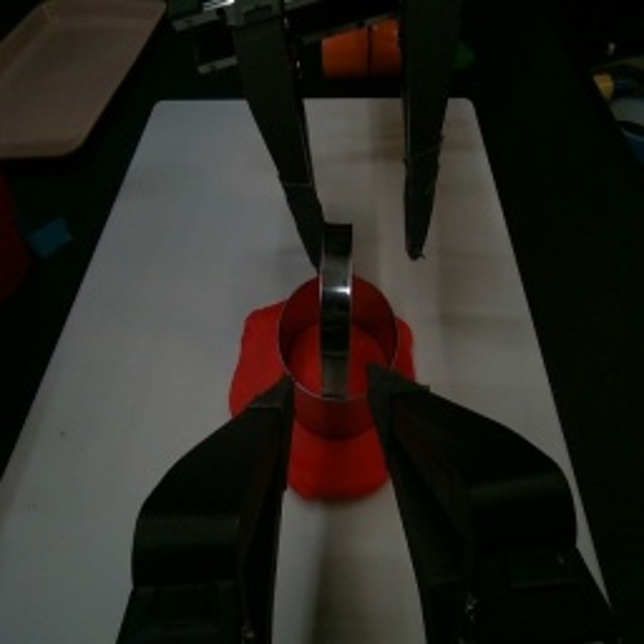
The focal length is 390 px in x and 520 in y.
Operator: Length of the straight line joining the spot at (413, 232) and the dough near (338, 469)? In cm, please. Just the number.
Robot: 8.1
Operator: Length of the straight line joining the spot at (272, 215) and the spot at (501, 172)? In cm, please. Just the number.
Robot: 15.2
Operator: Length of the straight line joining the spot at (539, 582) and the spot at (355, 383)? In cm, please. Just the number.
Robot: 11.4
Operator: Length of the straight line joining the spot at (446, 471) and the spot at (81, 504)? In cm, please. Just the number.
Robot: 15.9
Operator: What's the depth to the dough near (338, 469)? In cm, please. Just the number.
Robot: 16.4
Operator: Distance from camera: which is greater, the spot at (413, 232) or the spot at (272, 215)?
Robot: spot at (272, 215)
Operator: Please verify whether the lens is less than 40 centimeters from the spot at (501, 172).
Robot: yes
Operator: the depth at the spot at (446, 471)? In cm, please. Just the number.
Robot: 8.1
